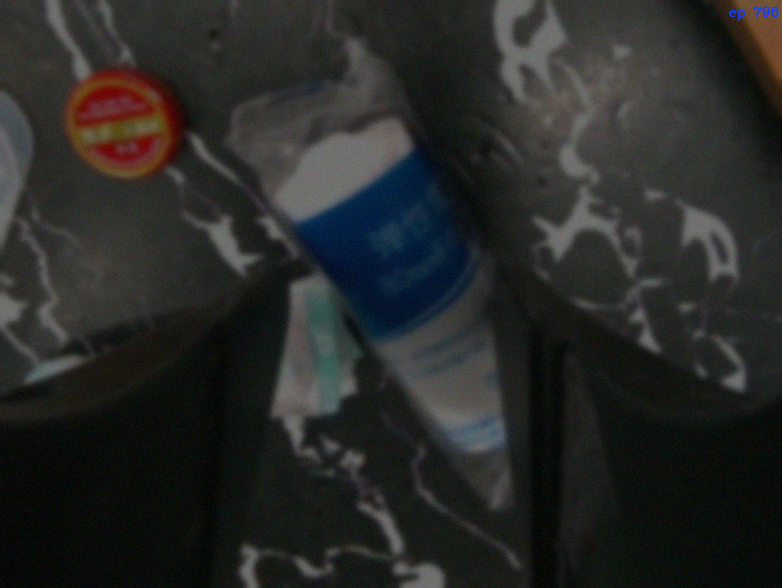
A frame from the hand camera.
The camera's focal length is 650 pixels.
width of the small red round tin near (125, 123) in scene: 27 mm
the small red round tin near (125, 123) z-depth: 146 mm
